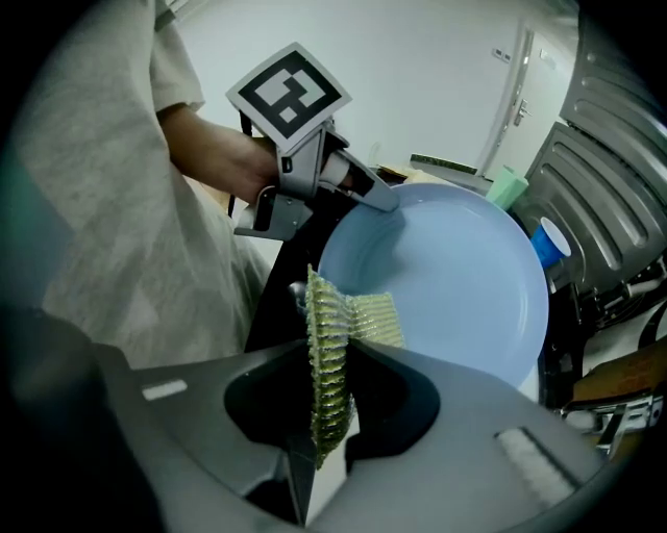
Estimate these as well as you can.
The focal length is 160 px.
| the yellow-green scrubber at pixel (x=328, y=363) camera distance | 3.2 in. |
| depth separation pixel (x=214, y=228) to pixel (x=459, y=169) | 52.4 in. |
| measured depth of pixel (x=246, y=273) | 8.6 in. |
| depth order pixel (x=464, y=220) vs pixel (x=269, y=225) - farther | Pixel (x=464, y=220). |
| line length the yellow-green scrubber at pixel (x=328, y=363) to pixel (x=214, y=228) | 6.9 in. |
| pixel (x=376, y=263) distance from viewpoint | 7.2 in. |
